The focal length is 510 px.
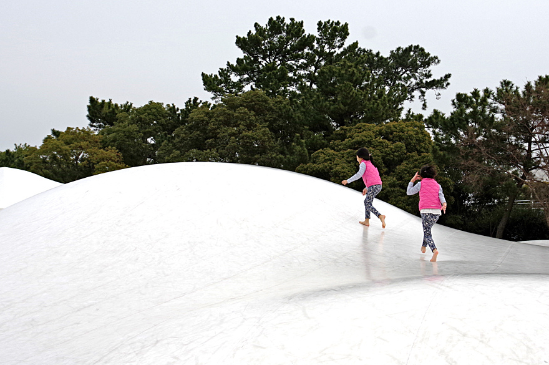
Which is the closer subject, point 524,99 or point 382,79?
point 524,99

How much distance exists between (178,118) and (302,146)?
1454cm

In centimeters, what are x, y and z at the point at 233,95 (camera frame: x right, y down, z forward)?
(-255, -562, 3389)

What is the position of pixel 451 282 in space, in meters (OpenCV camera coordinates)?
(1.81, 1.02, 4.94)

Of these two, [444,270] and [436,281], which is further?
[444,270]

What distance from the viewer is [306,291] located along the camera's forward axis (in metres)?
5.35

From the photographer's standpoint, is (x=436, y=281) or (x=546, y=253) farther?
(x=546, y=253)

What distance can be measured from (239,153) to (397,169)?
377 inches

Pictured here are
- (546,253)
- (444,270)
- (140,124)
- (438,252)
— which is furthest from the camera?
(140,124)

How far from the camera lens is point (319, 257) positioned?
708cm

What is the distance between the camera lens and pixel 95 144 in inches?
1677

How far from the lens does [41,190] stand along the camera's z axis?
27.7 metres

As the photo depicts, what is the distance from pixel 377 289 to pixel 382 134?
25.0 m

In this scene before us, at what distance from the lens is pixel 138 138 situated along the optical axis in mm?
40719

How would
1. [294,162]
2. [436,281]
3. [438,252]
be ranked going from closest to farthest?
1. [436,281]
2. [438,252]
3. [294,162]

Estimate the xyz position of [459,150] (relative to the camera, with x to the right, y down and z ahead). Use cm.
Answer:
(1055, -188, 2778)

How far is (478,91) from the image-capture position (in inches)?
1109

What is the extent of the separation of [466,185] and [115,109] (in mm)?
40071

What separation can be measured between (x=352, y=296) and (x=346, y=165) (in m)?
22.6

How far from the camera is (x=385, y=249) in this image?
7.57m

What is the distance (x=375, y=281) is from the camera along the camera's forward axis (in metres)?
5.53

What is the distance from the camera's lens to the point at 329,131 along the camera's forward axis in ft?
107

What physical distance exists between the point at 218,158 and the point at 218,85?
12987mm
